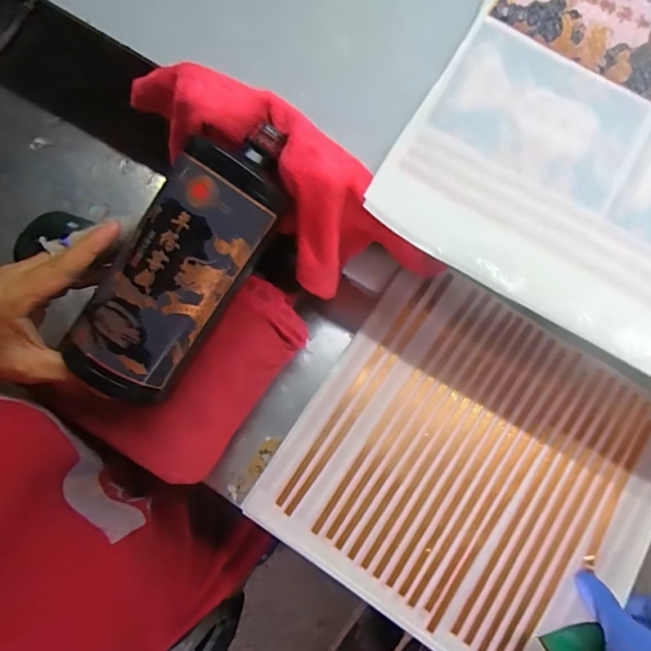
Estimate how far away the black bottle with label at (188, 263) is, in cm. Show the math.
Endpoints: (272, 125), (96, 390)
Physical size ≈ 20.9 cm
Apparent size = √((272 - 96)² + (390 - 125)²) = 318 px
Focal length ≈ 460 px
Distance from the camera = focal length · physical size / apparent size = 460 · 20.9 / 318 = 30.2 cm
